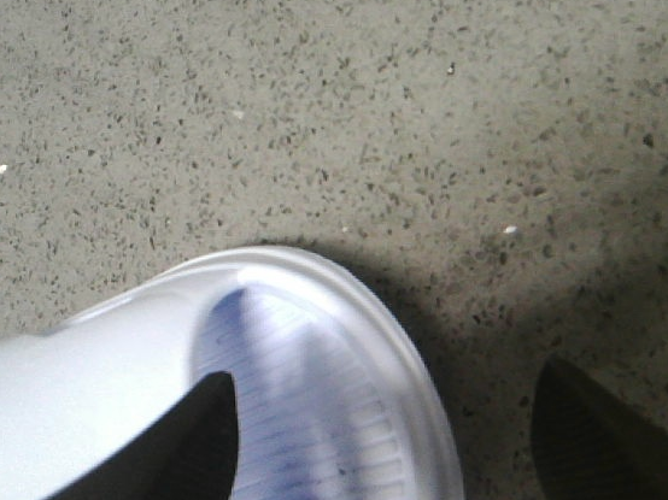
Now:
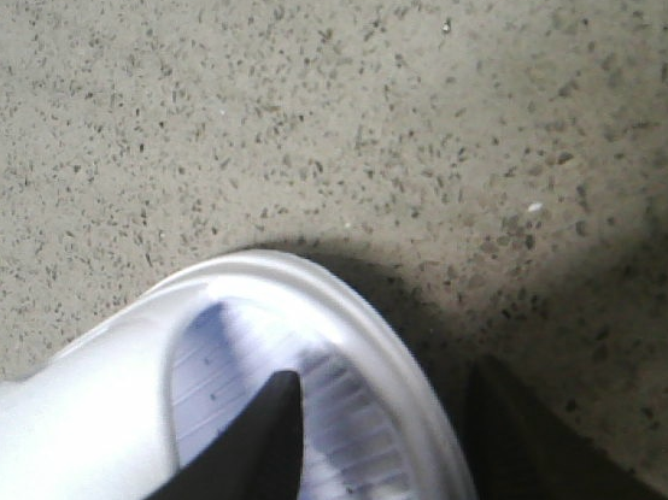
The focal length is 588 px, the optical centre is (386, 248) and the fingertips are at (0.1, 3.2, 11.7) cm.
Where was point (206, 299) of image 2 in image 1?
[235, 283]
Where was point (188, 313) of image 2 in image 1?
[217, 293]
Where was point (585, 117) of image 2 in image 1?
[559, 159]
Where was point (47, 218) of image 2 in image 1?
[55, 195]
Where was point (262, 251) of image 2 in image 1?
[274, 245]
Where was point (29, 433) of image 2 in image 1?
[51, 382]
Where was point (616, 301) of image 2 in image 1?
[570, 315]
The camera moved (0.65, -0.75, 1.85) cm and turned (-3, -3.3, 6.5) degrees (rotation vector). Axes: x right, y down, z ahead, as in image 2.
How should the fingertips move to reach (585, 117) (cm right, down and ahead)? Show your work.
Same point in image 1: (559, 159)
Lens distortion: small, but there's too little parallax to triangulate reliably
Depth ≈ 12.1 cm
Right of the camera = (x − centre x) × depth / focal length = (585 − 386) × 12.1 / 588 = 4.1 cm
Down from the camera = (y − centre y) × depth / focal length = (117 − 248) × 12.1 / 588 = -2.7 cm
Offset = (right, down, depth) − fingertips = (4.1, -2.7, 12.1) − (0.1, 3.2, 11.7) = (4.0, -5.9, 0.4) cm
Between the fingers? no
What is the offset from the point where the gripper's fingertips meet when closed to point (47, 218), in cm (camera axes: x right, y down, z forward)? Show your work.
Same point in image 1: (55, 195)
Lens distortion: small
With the camera's turn undone = (55, 195) rotated by (3, 3.3, -6.5) degrees = (91, 201)
Parallax in x = 91 − 47 = 44 px
Pixels from centre = 91 − 386 = -295 px
Depth = (focal length × move right − pixels from centre × move ahead) / parallax = (588 × 0.65 − (-295) × 1.85) / 44 = (382.2 − (-545.75)) / 44 = 927.95 / 44 = 21.1 cm
Right of the camera ≈ -12.0 cm
Down from the camera ≈ -1.1 cm
Offset = (right, down, depth) − fingertips = (-12.0, -1.1, 21.1) − (0.1, 3.2, 11.7) = (-12.1, -4.3, 9.4) cm
Between the fingers? no
